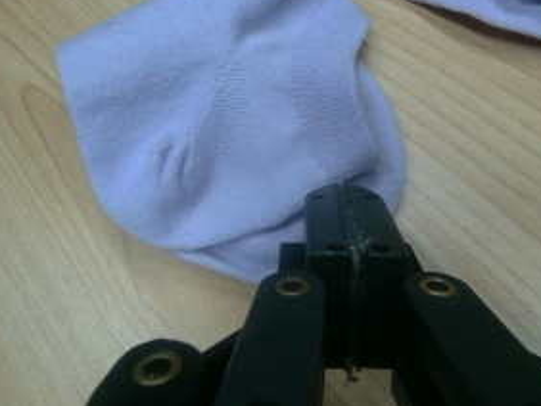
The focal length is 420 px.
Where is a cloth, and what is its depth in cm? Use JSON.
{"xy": [229, 110], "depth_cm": 10.8}
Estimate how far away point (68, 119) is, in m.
0.135
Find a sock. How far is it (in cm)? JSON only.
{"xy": [515, 0], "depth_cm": 12.9}
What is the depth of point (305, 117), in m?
0.106
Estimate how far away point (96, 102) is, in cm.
10.2
